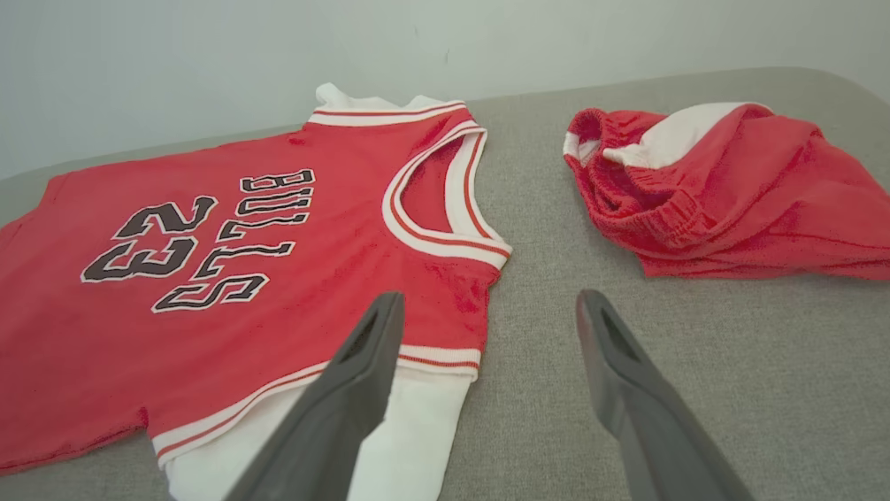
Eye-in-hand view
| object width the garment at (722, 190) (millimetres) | 165 |
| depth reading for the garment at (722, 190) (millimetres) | 229 |
